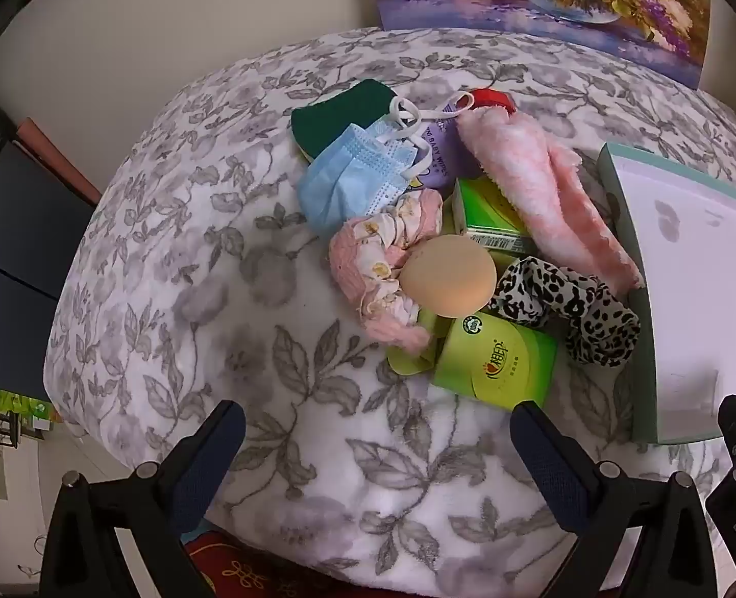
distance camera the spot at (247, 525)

Roughly 17.1 centimeters.

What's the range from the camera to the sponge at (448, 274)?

It's 15.9 centimeters away.

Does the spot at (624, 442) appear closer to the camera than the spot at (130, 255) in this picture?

Yes.

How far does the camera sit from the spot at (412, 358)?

About 18.9 centimeters from the camera.

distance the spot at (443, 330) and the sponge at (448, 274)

About 3.9 centimeters, straight-line.

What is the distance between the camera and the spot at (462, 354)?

Its depth is about 16.2 centimeters.

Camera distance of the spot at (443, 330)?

Approximately 18.1 centimeters.

